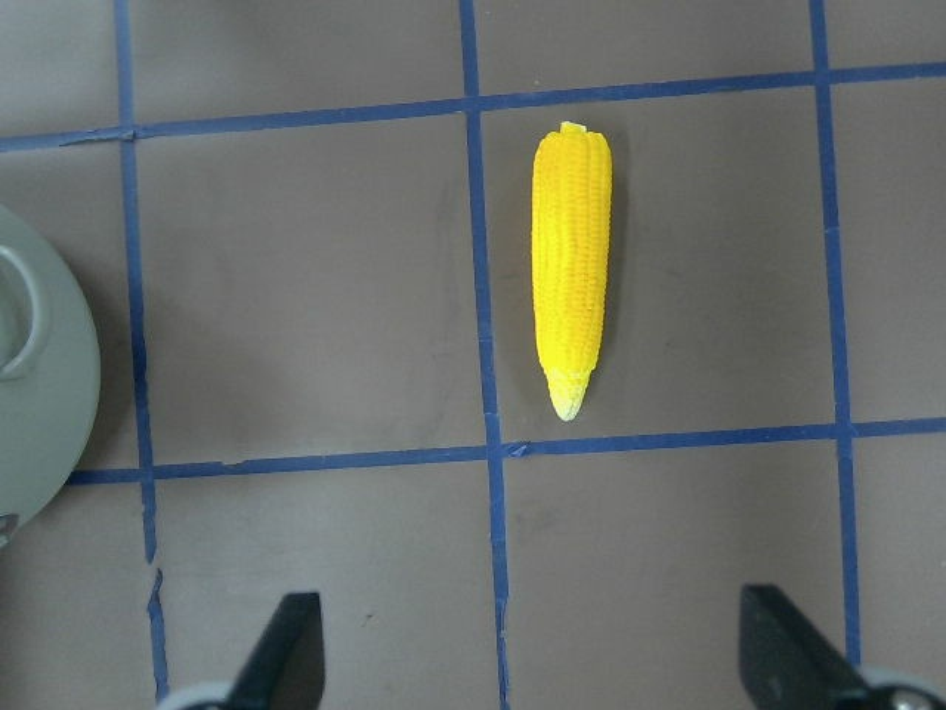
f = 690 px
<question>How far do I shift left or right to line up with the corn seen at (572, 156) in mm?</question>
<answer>44mm to the right</answer>
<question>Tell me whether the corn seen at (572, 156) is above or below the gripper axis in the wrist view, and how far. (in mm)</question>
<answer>153mm up</answer>
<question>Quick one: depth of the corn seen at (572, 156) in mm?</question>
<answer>418mm</answer>
